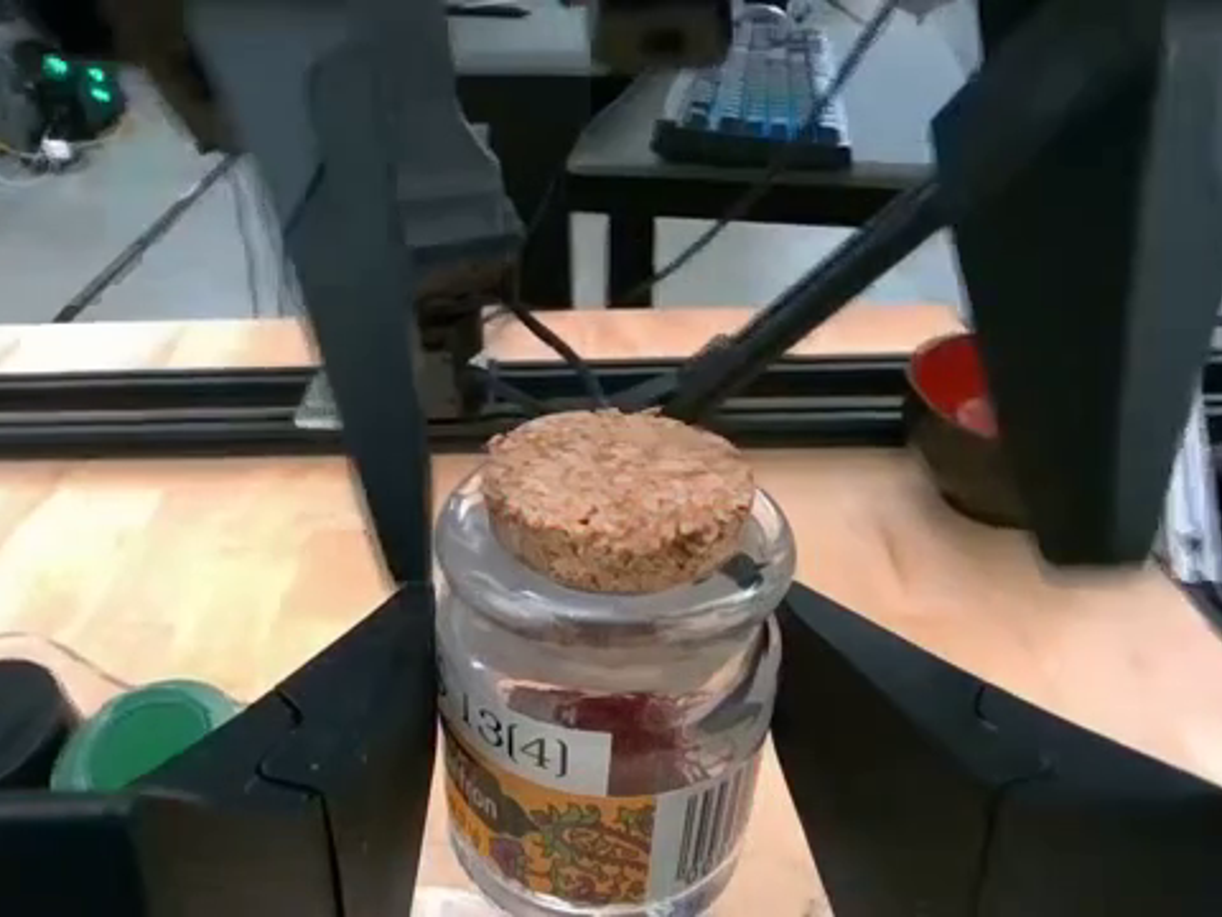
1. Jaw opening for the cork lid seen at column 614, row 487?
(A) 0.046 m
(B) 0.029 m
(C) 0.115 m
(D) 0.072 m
(B) 0.029 m
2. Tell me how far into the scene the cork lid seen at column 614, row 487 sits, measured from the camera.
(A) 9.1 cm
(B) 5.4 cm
(A) 9.1 cm
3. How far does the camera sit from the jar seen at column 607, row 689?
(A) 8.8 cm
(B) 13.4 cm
(A) 8.8 cm
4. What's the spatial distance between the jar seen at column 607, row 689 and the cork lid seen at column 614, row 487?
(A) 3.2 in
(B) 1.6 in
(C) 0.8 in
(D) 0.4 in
(C) 0.8 in
